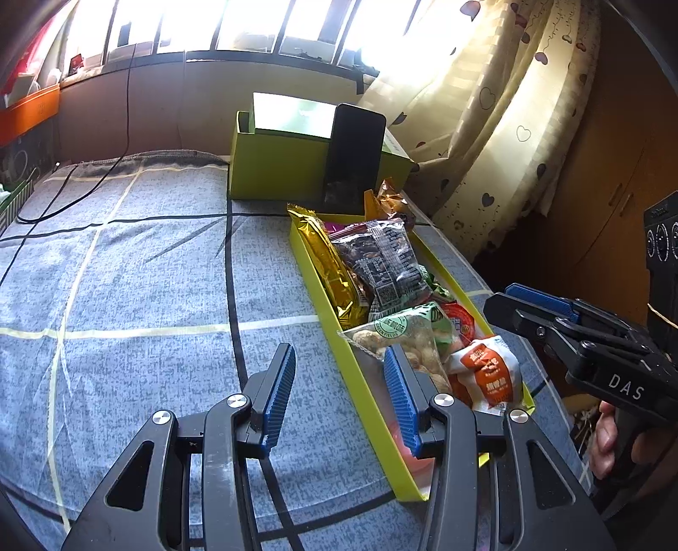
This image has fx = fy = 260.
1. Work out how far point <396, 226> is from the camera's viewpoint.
21.8 centimetres
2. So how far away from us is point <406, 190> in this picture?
67.1 centimetres
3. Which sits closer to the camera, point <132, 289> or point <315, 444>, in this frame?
point <315, 444>
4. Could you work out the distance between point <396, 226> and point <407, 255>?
3.4 centimetres
